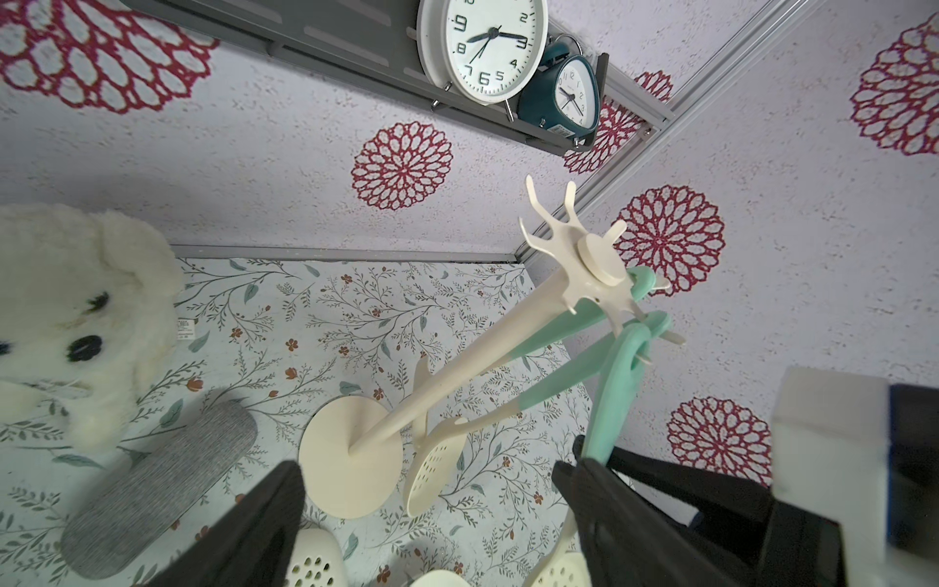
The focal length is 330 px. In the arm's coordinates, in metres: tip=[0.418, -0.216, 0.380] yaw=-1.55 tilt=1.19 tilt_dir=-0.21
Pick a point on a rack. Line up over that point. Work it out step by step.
Rack: pixel (447, 369)
Going straight down, the gripper lands at: (277, 542)
Offset right in the picture ≈ 0.062 m
Offset up in the picture ≈ 0.091 m
Picture right, in the arm's axes = (cos(yaw), sin(yaw)) = (cos(-1.55), sin(-1.55)) = (0.021, -1.000)
Picture up, in the arm's axes = (-sin(yaw), cos(yaw)) = (1.000, 0.021)
Move = offset right × picture right + offset up × picture up = 0.062 × (0.021, -1.000) + 0.091 × (1.000, 0.021) = (0.092, -0.060) m
Target = tip + move = (0.418, -0.216) + (0.092, -0.060) = (0.510, -0.276) m
Length of the move = √(0.092² + (-0.060)²) = 0.110 m
Already lined up (within 0.02 m)? 0.110 ≥ 0.02, so no
